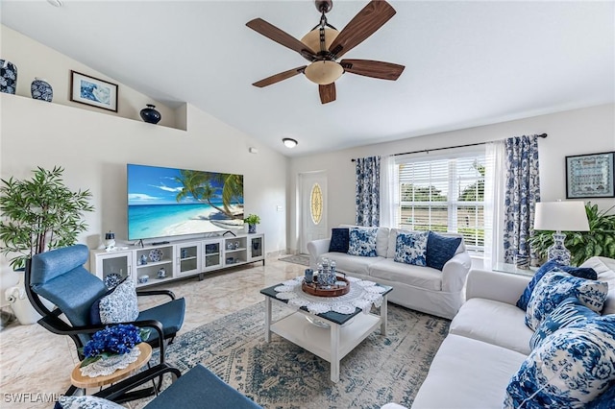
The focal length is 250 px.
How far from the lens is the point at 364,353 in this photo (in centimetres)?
204

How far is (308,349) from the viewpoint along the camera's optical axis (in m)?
1.84

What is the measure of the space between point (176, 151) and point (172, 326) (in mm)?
3125

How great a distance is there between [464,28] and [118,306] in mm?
3392

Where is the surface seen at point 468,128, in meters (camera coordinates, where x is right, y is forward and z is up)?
(2.34, 3.64, 1.11)

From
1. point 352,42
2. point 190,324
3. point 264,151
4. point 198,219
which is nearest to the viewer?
point 352,42

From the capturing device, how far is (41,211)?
2.76m

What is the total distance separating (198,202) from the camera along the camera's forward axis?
13.5ft

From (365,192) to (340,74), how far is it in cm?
297

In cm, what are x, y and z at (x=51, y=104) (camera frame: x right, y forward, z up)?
(-311, 304, 122)

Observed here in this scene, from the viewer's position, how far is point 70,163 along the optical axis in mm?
3178

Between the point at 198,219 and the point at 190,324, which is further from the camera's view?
the point at 198,219

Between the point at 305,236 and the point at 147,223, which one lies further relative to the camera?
the point at 305,236

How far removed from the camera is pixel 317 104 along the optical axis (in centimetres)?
355

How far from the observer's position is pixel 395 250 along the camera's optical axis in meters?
3.45

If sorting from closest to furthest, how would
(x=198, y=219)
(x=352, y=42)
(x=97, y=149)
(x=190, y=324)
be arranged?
1. (x=352, y=42)
2. (x=190, y=324)
3. (x=97, y=149)
4. (x=198, y=219)

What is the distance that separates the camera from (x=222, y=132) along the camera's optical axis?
4.66 m

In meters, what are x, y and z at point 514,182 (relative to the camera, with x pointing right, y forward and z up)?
(2.67, 3.23, 0.28)

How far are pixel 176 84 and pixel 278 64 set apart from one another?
5.68 ft

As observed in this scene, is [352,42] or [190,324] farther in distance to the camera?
[190,324]

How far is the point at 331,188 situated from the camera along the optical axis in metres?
5.24

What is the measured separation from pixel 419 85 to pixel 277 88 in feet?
5.78

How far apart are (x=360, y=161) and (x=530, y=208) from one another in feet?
8.25
